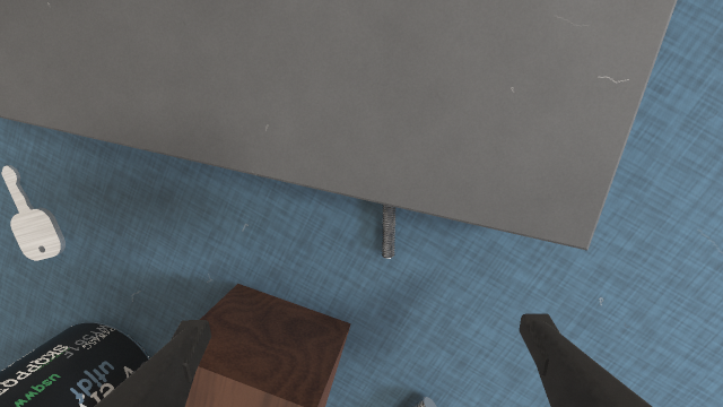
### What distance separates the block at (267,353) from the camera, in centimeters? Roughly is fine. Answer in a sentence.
Seen from the camera, the block at (267,353) lies at a depth of 17 centimeters.

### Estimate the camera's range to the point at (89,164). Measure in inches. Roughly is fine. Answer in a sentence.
Looking through the camera, the point at (89,164) is about 8 inches away.

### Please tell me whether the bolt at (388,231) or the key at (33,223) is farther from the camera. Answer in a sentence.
Seen from the camera, of the bolt at (388,231) and the key at (33,223) the further one is the key.

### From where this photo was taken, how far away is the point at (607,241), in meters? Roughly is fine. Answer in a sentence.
Relative to the camera, the point at (607,241) sits at a depth of 0.18 meters.

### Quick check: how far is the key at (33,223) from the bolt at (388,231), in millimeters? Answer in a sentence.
Between the key at (33,223) and the bolt at (388,231), the distance is 186 millimeters.

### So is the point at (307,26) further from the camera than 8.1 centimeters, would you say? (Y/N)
Y

